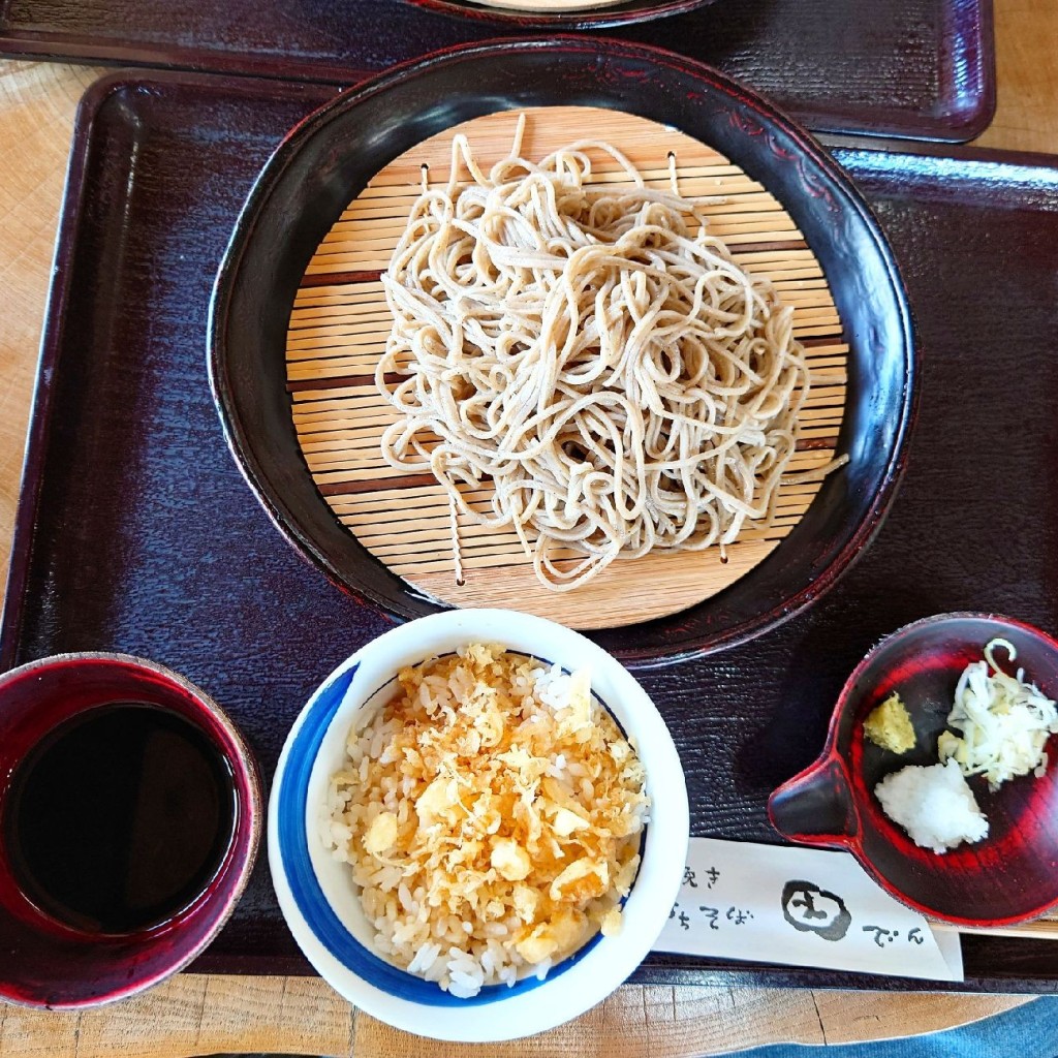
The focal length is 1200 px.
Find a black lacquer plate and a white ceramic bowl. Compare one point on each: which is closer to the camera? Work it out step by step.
Black lacquer plate: pixel (632, 90), depth ≈ 44.6 cm
White ceramic bowl: pixel (332, 879), depth ≈ 36.0 cm
Depths: 36.0 < 44.6
Closer to the camera: white ceramic bowl
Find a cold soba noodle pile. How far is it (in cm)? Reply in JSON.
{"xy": [585, 361], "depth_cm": 41.8}
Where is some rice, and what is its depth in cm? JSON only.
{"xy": [488, 819], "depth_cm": 35.2}
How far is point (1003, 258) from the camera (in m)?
0.47
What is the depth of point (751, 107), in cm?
43.6
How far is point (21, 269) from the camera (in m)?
0.47
